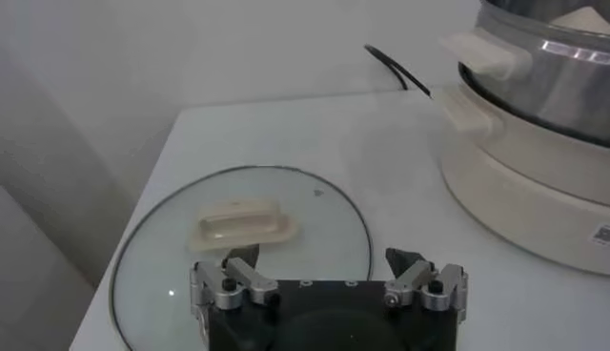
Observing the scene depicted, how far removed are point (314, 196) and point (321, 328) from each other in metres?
0.281

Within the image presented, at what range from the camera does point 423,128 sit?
531 mm

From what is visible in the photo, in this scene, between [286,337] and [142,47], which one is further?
[142,47]

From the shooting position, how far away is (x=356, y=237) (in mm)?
358

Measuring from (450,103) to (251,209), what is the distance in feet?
0.787

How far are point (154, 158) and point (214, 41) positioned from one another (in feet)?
0.931

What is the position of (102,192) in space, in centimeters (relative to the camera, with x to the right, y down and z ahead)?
(-45.9, 3.4, 70.0)

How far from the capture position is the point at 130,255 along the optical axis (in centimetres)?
34.4

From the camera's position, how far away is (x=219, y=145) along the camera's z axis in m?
0.509

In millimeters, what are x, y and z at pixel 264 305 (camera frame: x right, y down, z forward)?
(-20, 60, 145)

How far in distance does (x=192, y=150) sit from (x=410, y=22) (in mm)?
439

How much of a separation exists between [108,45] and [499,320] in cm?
66.4

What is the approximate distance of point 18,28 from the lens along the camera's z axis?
1.604 ft

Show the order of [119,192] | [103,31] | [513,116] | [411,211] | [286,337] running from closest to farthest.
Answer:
[286,337] → [513,116] → [411,211] → [103,31] → [119,192]

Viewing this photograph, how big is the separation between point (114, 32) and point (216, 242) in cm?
42.4

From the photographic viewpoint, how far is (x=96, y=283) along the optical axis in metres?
0.886

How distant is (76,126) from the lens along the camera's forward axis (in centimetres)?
59.8

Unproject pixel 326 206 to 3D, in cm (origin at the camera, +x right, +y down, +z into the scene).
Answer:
(2.5, 3.7, 39.6)

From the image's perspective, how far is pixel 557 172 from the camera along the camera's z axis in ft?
0.927

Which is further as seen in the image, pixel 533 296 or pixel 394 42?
pixel 394 42

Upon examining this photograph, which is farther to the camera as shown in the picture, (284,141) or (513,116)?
(284,141)

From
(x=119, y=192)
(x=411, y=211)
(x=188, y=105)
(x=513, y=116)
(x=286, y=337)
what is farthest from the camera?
(x=119, y=192)

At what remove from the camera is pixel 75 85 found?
55.3cm
